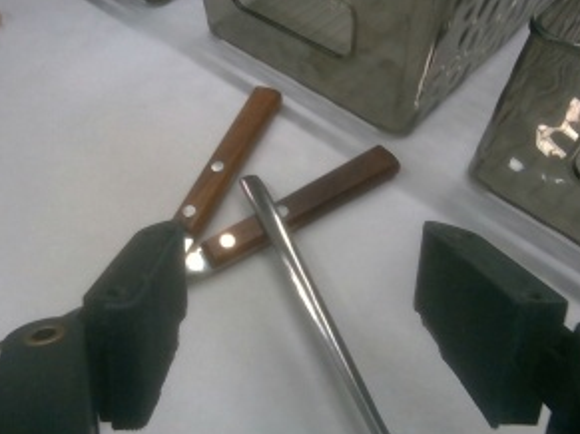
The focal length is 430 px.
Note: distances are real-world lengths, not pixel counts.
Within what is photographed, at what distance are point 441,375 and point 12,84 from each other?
0.282 m

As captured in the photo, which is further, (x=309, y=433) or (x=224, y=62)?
(x=224, y=62)

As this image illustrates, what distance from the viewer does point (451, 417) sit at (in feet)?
0.498

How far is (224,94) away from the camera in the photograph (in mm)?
246

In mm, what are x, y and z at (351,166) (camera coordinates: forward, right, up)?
(202, 28, 23)

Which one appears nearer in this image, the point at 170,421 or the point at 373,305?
the point at 170,421

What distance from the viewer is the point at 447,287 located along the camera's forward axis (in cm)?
9.1

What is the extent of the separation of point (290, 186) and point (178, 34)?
146 mm

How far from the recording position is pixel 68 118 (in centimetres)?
23.8

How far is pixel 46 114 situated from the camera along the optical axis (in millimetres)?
240

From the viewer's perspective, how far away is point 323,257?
187mm

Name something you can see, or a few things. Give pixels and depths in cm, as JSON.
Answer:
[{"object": "knife", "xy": [309, 204], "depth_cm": 19.1}, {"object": "slim metal chopstick", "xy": [309, 289], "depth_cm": 17.5}, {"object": "fork", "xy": [226, 166], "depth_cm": 20.2}]

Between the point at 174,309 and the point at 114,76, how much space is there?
0.218m

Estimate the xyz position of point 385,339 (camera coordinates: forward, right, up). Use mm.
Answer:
(167, 36, -47)

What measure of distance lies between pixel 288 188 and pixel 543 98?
4.19 inches

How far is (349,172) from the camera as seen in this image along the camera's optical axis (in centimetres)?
20.0

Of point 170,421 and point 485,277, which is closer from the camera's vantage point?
point 485,277

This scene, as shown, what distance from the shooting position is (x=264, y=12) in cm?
23.8
